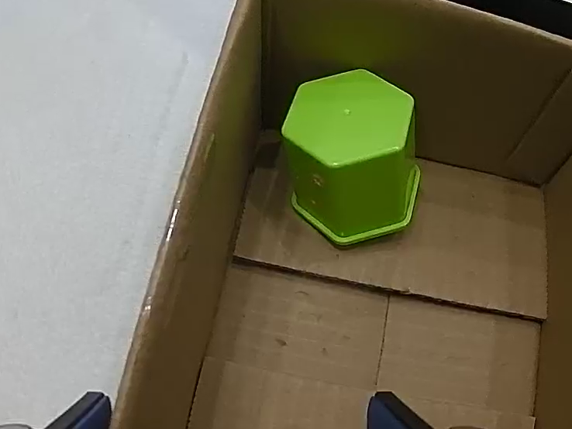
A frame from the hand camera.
### In the real world, how long is the green hexagonal cup?
[A] 0.096 meters
[B] 0.065 meters
[B] 0.065 meters

### Quick check: width of the green hexagonal cup?
[A] 0.046 meters
[B] 0.024 meters
[A] 0.046 meters

### Compute the norm of the vector from the green hexagonal cup at (349, 128) to the cardboard box at (521, 299).
[A] 0.465 meters
[B] 0.102 meters
[C] 0.217 meters
[B] 0.102 meters

